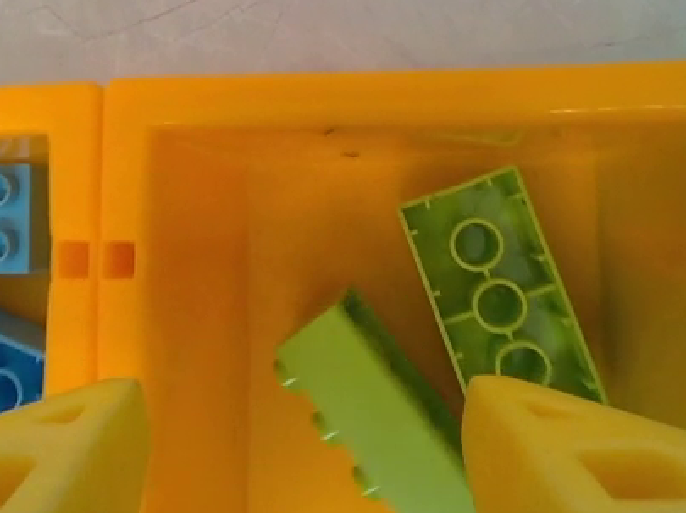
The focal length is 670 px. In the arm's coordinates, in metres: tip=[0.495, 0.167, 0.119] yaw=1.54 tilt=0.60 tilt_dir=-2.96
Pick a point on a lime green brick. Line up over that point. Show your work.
Lime green brick: at (490, 273)
Spot straight below the gripper: (342, 344)
Error right in the image ≈ 0.037 m
Error up in the image ≈ 0.016 m
Image right, in the arm's axes = (cos(yaw), sin(yaw)) = (cos(1.54), sin(1.54)) = (0.031, 1.000)
Image up, in the arm's axes = (-sin(yaw), cos(yaw)) = (-1.000, 0.031)
Move = error right * image right + error up * image up = 0.037 * (0.031, 1.000) + 0.016 * (-1.000, 0.031) = (-0.015, 0.037) m
New position = tip + move = (0.495, 0.167) + (-0.015, 0.037) = (0.480, 0.204) m
Distance to move = sqrt((-0.015)^2 + 0.037^2) = 0.040 m
Lined up already (within 0.02 m)? 0.040 >= 0.02, so no
